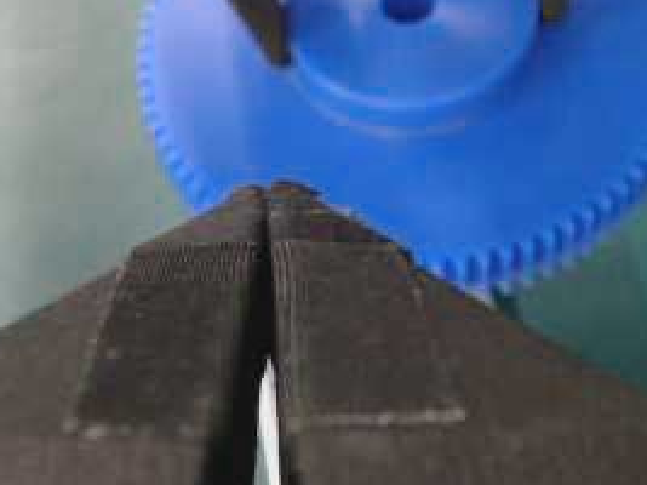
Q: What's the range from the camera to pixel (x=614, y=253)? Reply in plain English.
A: The camera sees pixel (x=614, y=253) at a depth of 417 mm.
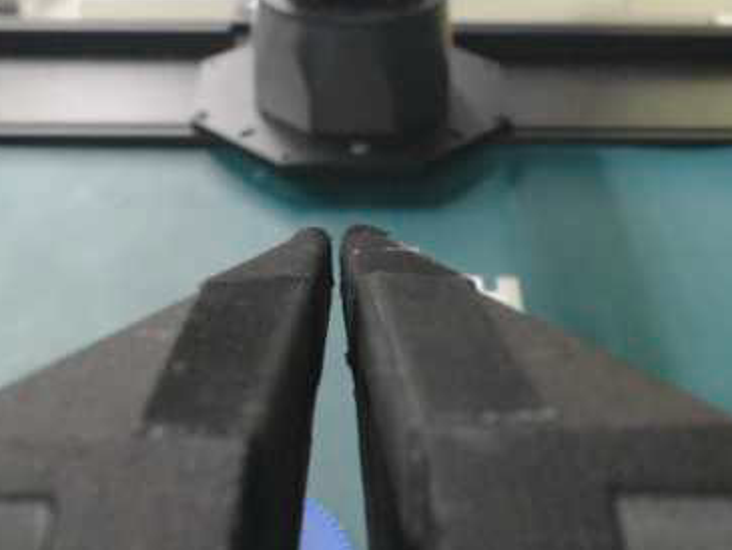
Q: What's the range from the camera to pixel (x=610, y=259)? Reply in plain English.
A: The camera sees pixel (x=610, y=259) at a depth of 603 mm.
